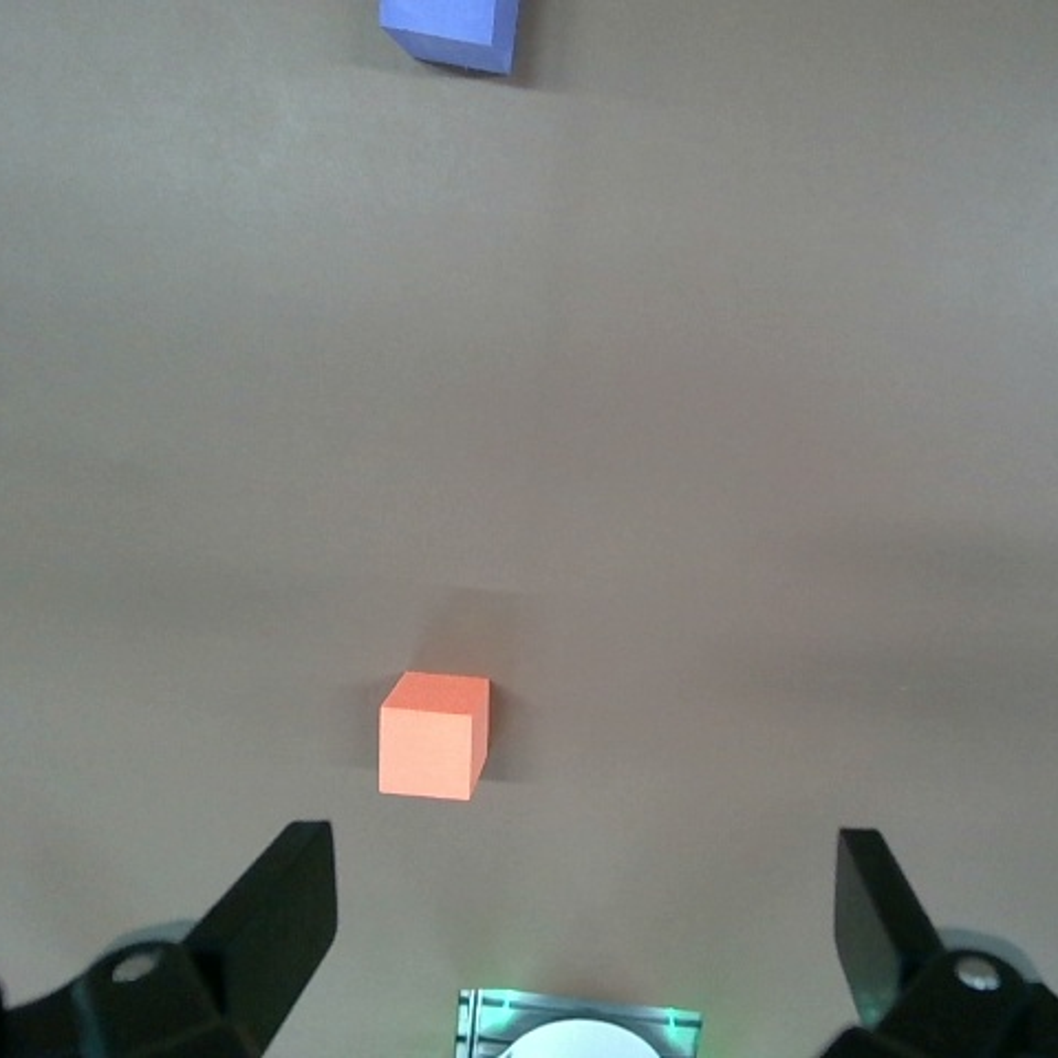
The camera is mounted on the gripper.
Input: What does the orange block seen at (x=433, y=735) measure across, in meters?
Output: 0.074m
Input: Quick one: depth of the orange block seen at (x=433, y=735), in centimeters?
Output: 55.4cm
